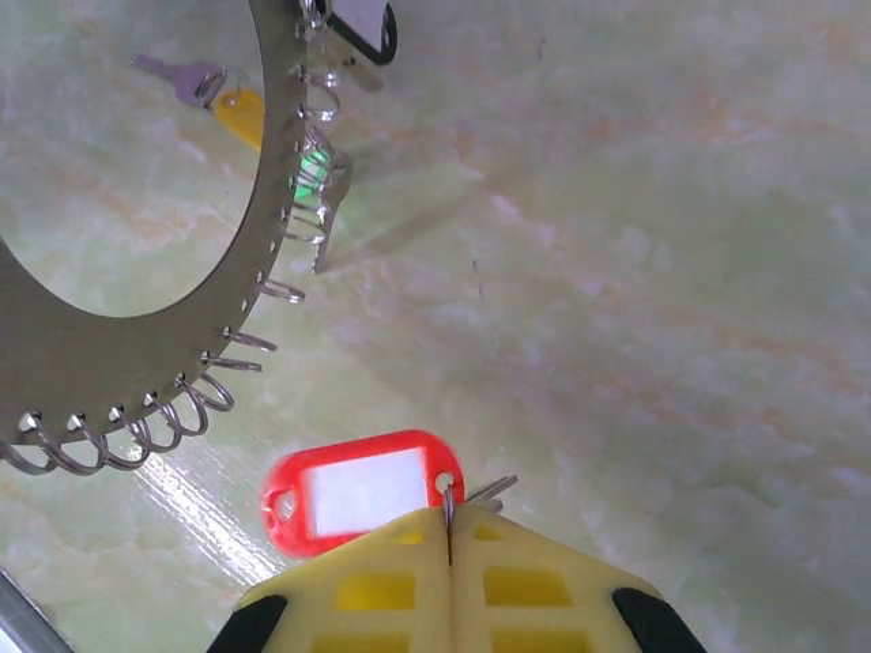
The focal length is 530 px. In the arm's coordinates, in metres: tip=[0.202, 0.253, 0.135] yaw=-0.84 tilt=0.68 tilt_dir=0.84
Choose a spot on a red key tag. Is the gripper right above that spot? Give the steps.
Red key tag: pixel (328, 495)
Where the gripper would land: (474, 492)
Gap right in the image ≈ -0.024 m
Gap up in the image ≈ 0.006 m
Image right, in the arm's axes = (cos(yaw), sin(yaw)) = (cos(-0.84), sin(-0.84)) = (0.667, -0.745)
Image up, in the arm's axes = (-sin(yaw), cos(yaw)) = (0.745, 0.667)
Move = gap right × image right + gap up × image up = -0.024 × (0.667, -0.745) + 0.006 × (0.745, 0.667) = (-0.012, 0.022) m
Goal = tip + move = (0.202, 0.253) + (-0.012, 0.022) = (0.190, 0.275) m
Length of the move = √((-0.012)² + 0.022²) = 0.025 m
Lined up (within 0.02 m)? 0.025 ≥ 0.02, so no
